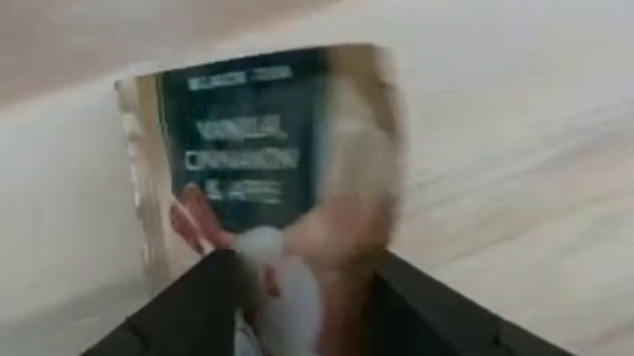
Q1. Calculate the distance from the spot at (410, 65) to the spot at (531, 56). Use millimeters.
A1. 30 millimeters.

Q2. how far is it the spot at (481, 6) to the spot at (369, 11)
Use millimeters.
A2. 27 millimeters.

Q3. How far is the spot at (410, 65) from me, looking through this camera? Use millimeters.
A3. 139 millimeters.

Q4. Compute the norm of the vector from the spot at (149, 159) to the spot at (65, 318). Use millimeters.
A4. 42 millimeters.

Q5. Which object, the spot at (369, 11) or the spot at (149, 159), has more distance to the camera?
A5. The spot at (369, 11).

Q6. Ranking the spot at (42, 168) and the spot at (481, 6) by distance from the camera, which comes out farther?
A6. The spot at (481, 6).

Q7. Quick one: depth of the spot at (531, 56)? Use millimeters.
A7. 146 millimeters.

